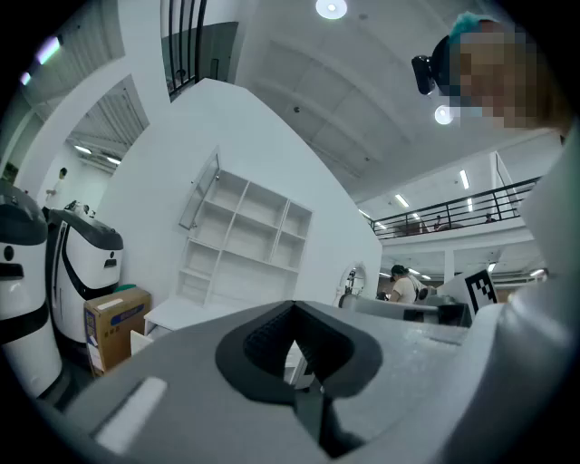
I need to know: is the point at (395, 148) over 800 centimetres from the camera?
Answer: Nope
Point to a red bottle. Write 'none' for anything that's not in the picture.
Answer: none
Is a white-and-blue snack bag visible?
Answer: Nope
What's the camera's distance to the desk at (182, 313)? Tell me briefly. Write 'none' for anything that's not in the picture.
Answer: Depth: 68 centimetres.
